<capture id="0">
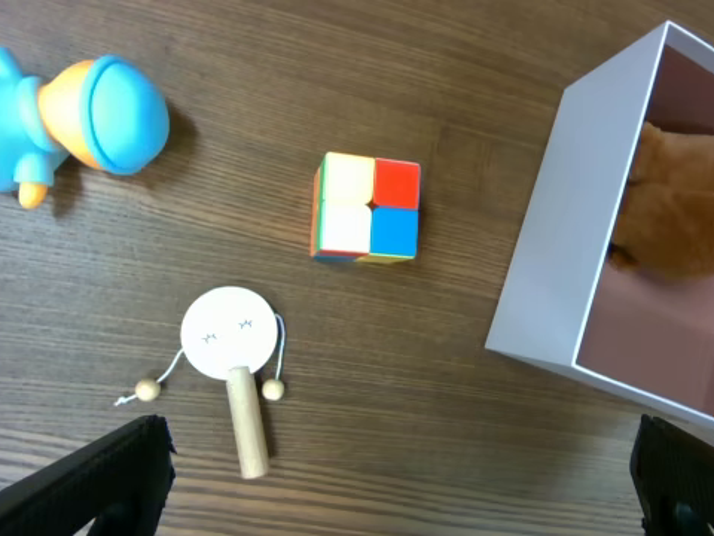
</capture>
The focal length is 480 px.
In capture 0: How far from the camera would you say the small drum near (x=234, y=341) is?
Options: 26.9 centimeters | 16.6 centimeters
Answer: 26.9 centimeters
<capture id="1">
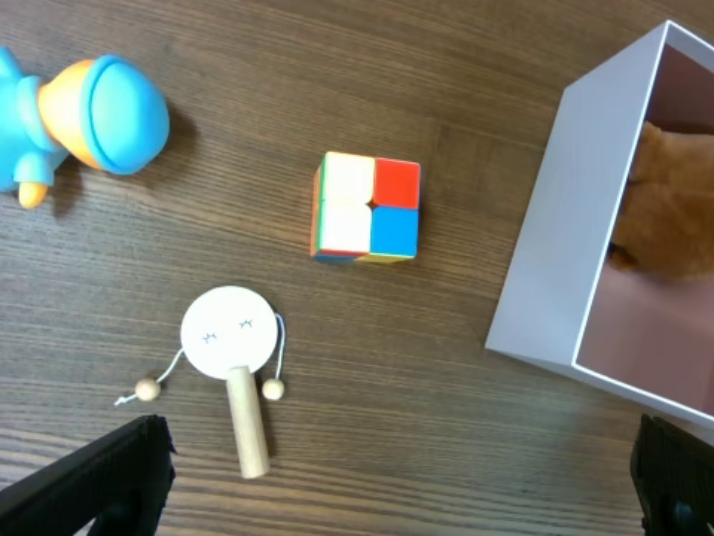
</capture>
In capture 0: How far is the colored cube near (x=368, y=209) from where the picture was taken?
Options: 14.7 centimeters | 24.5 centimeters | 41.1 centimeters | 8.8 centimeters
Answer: 24.5 centimeters
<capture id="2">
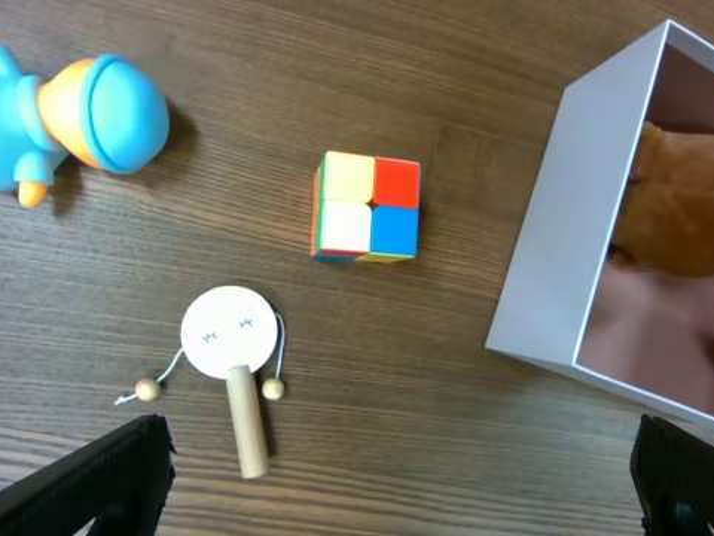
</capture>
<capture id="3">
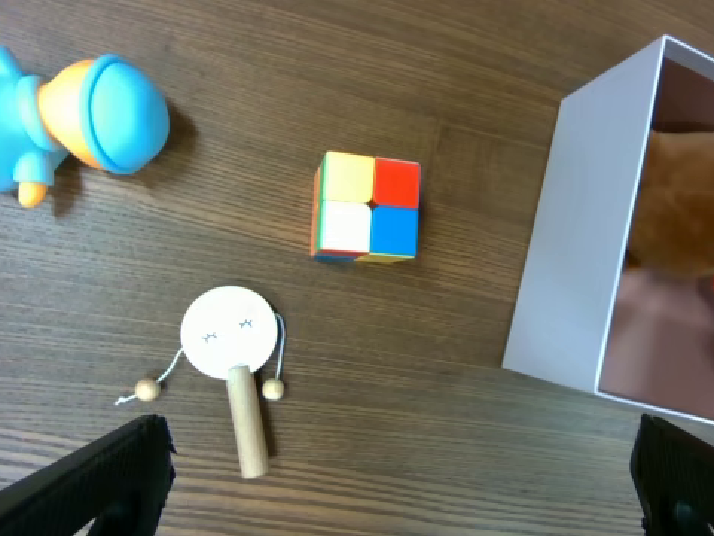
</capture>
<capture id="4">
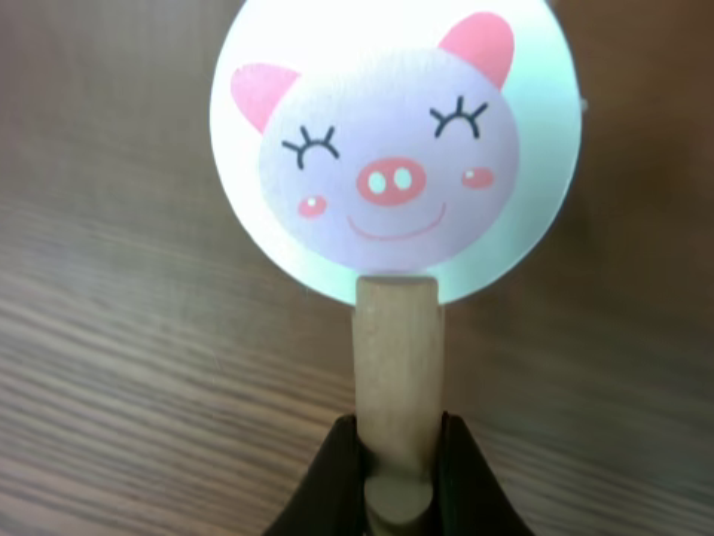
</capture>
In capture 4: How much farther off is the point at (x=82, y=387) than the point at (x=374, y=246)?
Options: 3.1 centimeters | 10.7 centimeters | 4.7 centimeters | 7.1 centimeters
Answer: 10.7 centimeters
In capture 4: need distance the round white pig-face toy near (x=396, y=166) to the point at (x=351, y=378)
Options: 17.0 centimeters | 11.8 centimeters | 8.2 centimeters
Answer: 11.8 centimeters
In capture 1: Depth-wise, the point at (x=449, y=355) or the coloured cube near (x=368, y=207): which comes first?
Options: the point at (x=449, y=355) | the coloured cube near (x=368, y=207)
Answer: the coloured cube near (x=368, y=207)
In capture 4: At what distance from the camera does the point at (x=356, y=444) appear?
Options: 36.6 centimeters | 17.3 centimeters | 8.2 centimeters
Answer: 8.2 centimeters
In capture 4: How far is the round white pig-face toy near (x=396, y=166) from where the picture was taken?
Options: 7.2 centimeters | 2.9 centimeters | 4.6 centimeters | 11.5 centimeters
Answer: 7.2 centimeters
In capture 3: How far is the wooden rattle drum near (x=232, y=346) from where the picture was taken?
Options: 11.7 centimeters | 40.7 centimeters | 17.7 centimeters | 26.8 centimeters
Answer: 26.8 centimeters
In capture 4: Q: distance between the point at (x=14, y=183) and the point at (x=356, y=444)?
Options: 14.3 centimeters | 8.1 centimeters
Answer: 14.3 centimeters
